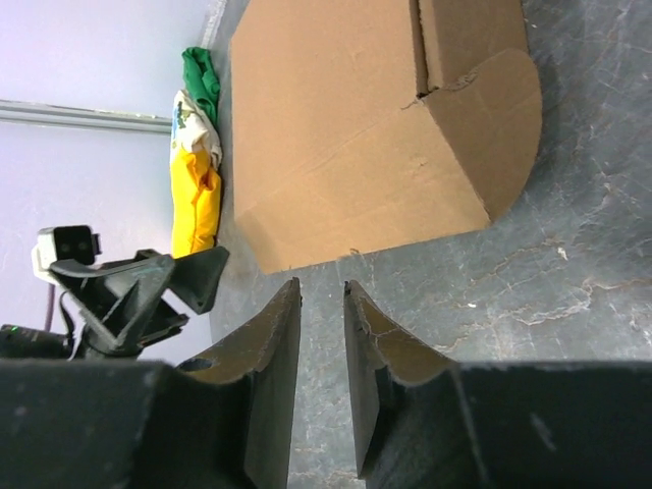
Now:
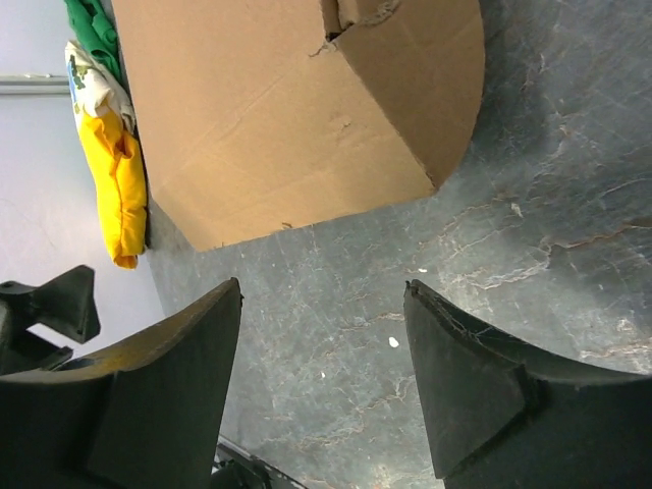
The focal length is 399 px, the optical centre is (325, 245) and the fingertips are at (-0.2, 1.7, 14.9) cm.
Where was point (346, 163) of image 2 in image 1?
[417, 196]
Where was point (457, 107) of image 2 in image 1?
[515, 159]
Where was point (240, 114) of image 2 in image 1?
[334, 151]
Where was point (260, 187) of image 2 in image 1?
[337, 215]
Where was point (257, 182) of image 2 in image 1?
[335, 210]
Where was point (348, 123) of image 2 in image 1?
[424, 163]
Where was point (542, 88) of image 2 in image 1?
[590, 152]
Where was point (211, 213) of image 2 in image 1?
[286, 237]
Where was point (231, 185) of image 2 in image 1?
[311, 212]
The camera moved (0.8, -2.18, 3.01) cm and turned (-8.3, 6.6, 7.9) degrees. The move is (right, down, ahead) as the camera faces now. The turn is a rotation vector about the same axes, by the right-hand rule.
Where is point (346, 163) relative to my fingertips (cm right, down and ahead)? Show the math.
Match in image 1: (417, 196)
Lens distortion: small
Corrected for the turn = (417, 196) rotated by (8.3, -6.6, -7.9) degrees = (360, 128)
Shift in y = 128 - 163 = -35 px
Pixels from centre = 128 - 245 = -117 px
Depth = (focal length * move down - pixels from centre * move ahead) / shift = (399 * (-2.18) - (-117) * 3.01) / (-35) = (-869.82 - (-352.17)) / (-35) = -517.65 / (-35) = 14.8 cm
Right of the camera = (x - centre x) * depth / focal length = (346 - 325) * 14.8 / 399 = 0.8 cm
Down from the camera = (y - centre y) * depth / focal length = (163 - 245) * 14.8 / 399 = -3.0 cm
Offset = (right, down, depth) - fingertips = (0.8, -3.0, 14.8) - (-0.2, 1.7, 14.9) = (1.0, -4.7, -0.1) cm
Would closing now pinch that exact spot? no
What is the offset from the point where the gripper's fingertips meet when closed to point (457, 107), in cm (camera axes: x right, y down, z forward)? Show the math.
Match in image 1: (515, 159)
Lens distortion: small
Corrected for the turn = (515, 159) rotated by (8.3, -6.6, -7.9) degrees = (451, 79)
Shift in y = 79 - 107 = -28 px
Pixels from centre = 79 - 245 = -166 px
Depth = (focal length * move down - pixels from centre * move ahead) / shift = (399 * (-2.18) - (-166) * 3.01) / (-28) = (-869.82 - (-499.66)) / (-28) = -370.16 / (-28) = 13.2 cm
Right of the camera = (x - centre x) * depth / focal length = (457 - 325) * 13.2 / 399 = 4.4 cm
Down from the camera = (y - centre y) * depth / focal length = (107 - 245) * 13.2 / 399 = -4.6 cm
Offset = (right, down, depth) - fingertips = (4.4, -4.6, 13.2) - (-0.2, 1.7, 14.9) = (4.6, -6.3, -1.7) cm
Would closing now pinch that exact spot? no
